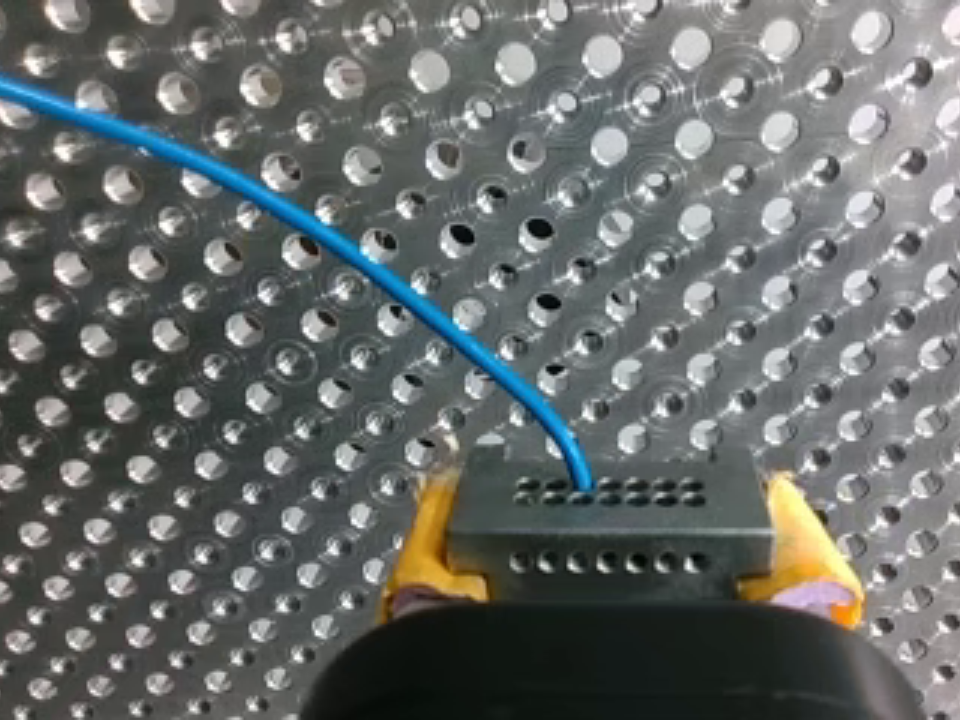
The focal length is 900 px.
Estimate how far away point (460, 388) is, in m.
0.245
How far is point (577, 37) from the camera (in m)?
0.205
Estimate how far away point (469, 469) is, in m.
0.130
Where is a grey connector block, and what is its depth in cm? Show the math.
Position in the image: (655, 538)
Edges: (451, 523), (769, 523)
Size in pixels = 769 − 451 = 318 px
Actual size ≈ 4.1 cm
Depth = focal length × actual size ÷ size in pixels = 900 × 4.1 ÷ 318 = 11.6 cm
